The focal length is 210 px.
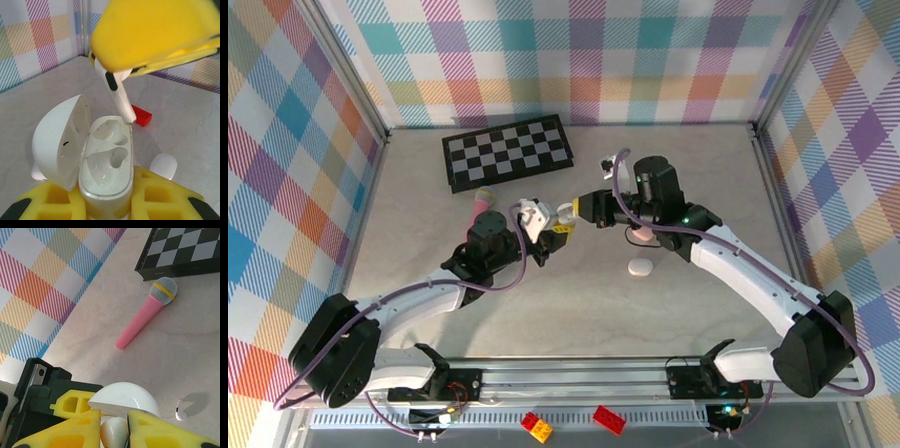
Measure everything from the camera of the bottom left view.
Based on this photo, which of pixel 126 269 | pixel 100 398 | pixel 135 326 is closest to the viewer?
pixel 100 398

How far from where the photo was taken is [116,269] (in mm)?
636

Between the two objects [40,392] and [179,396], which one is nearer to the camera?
[40,392]

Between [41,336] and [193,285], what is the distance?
1.660 ft

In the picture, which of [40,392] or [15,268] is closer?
[40,392]

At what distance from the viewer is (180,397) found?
34.3 cm

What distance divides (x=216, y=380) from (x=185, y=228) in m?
0.331

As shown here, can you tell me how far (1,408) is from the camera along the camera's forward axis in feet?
0.423

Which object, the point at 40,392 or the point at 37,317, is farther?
the point at 37,317

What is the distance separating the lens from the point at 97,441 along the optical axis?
0.066 meters

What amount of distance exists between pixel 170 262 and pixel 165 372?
0.227 m

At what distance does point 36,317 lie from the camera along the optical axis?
69.4cm

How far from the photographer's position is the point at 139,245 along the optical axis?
0.618 metres

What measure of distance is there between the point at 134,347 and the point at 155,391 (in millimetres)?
113

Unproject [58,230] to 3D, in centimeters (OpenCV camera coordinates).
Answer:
(-15.6, -32.6, 64.9)

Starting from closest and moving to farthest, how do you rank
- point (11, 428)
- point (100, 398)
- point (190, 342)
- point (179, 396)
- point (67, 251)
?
point (100, 398) < point (11, 428) < point (179, 396) < point (190, 342) < point (67, 251)

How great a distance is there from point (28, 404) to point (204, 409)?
26.1 centimetres

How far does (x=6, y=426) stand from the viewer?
0.505 feet

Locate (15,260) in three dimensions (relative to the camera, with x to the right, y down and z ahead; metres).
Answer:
(-0.269, -0.219, 0.608)

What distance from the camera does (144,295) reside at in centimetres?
50.6

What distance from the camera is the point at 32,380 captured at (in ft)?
0.559

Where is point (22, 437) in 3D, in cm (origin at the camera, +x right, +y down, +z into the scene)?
(-6.0, 6.9, 14.5)

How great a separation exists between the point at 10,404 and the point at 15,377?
0.613 metres
